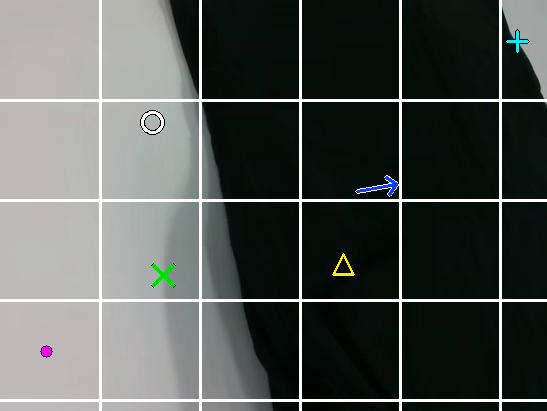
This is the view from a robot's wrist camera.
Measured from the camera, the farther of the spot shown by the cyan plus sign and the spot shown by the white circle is the spot shown by the cyan plus sign.
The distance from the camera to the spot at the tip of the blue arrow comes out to 35.0 cm.
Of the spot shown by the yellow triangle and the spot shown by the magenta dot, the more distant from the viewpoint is the spot shown by the yellow triangle.
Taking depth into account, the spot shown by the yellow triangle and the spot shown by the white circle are 12.1 cm apart.
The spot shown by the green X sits 21.3 cm from the camera.
